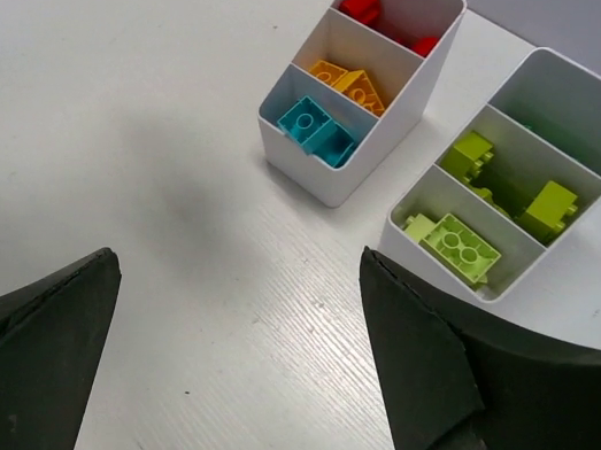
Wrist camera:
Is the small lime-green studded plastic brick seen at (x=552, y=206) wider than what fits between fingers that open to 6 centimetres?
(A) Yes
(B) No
(B) No
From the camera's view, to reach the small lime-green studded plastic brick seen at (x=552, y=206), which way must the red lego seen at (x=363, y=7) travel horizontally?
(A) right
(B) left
(A) right
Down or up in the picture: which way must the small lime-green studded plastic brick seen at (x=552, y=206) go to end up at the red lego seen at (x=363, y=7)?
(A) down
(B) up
(B) up
